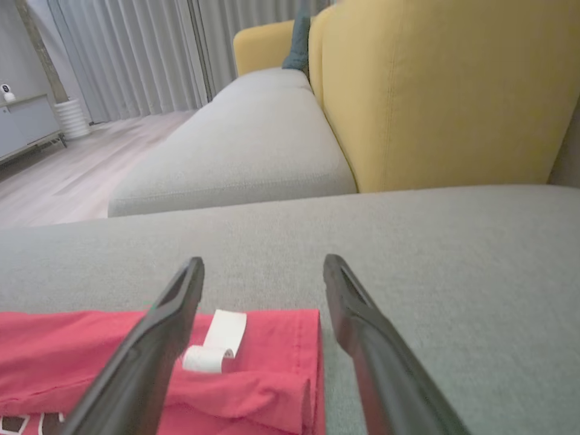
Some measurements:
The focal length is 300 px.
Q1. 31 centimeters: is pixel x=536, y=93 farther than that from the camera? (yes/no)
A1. yes

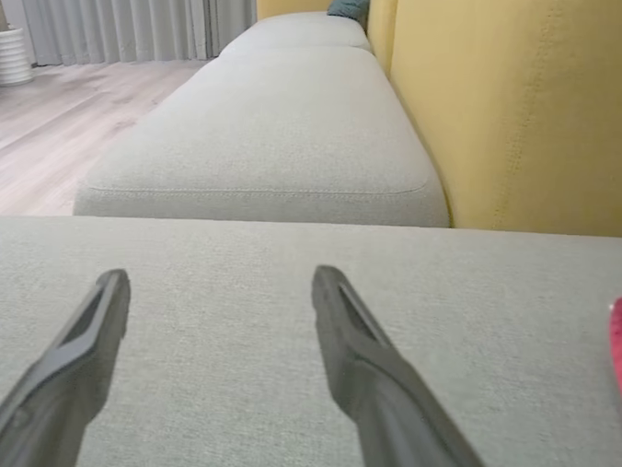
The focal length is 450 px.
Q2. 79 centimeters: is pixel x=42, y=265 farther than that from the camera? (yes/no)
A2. no

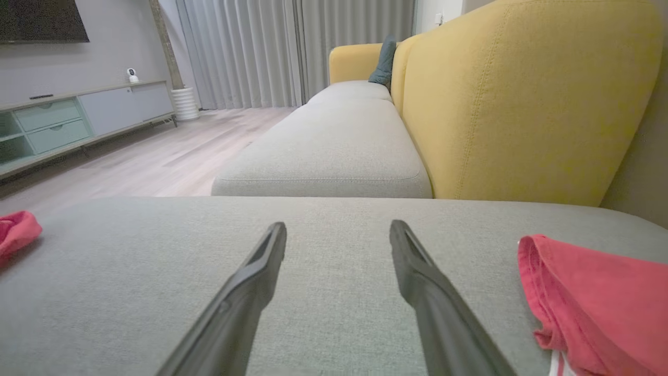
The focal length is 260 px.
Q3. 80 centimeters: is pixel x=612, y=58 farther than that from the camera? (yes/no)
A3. no

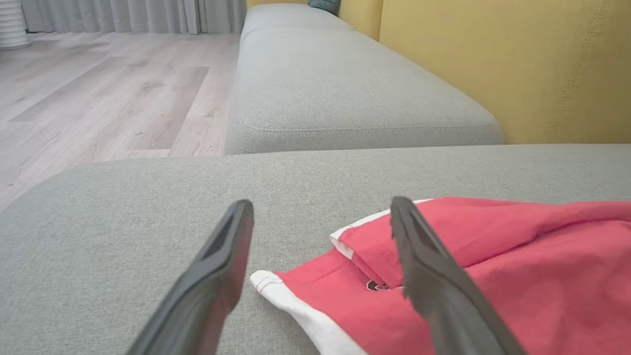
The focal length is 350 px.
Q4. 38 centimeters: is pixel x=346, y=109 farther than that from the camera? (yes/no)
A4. yes

